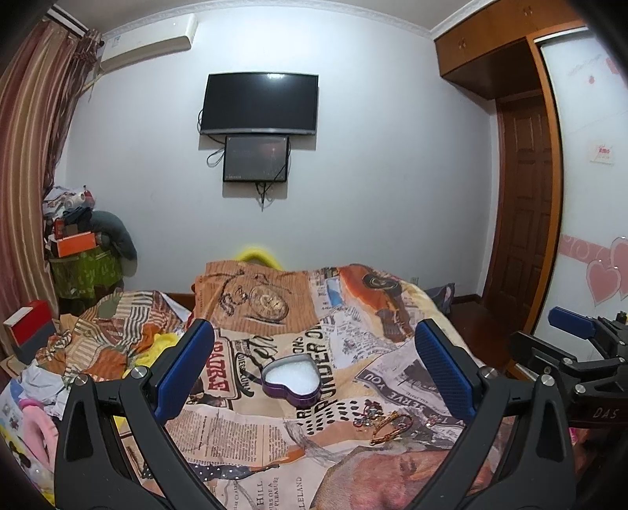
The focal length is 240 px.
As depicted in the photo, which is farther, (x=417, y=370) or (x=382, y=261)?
(x=382, y=261)

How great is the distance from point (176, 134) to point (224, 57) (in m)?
0.646

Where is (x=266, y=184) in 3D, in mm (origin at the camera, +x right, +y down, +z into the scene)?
(-303, -430, 1462)

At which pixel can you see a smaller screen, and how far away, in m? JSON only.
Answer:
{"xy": [254, 159], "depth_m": 1.341}

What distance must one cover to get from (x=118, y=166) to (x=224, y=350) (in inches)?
65.68

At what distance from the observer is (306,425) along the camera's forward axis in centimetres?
28.0

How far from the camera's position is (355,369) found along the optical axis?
0.388 m

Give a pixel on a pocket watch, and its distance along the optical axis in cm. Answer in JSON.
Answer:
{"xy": [269, 302], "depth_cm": 72.2}

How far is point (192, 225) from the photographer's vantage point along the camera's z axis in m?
1.432

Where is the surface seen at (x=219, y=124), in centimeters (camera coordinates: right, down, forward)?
(-58.2, -79.0, 124.8)

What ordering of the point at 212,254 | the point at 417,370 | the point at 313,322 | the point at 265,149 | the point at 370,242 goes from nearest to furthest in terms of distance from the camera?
1. the point at 417,370
2. the point at 313,322
3. the point at 265,149
4. the point at 212,254
5. the point at 370,242

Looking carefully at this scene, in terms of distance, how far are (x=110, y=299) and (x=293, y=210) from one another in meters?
1.200

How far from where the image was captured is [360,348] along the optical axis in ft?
1.497

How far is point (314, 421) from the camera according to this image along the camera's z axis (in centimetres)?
28.0

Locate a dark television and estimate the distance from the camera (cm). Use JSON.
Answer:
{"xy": [259, 104], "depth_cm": 126.2}

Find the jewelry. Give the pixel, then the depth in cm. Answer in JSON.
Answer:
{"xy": [386, 421], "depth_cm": 25.4}

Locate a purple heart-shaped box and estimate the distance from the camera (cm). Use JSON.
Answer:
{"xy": [290, 379], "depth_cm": 35.8}

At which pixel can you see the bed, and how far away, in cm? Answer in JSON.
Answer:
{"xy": [352, 337], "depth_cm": 50.7}

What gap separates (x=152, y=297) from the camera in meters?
0.883

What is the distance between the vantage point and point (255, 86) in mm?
1224

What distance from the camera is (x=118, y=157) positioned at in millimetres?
1195

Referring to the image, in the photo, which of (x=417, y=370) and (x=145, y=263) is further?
(x=145, y=263)

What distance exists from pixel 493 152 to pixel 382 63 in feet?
4.325
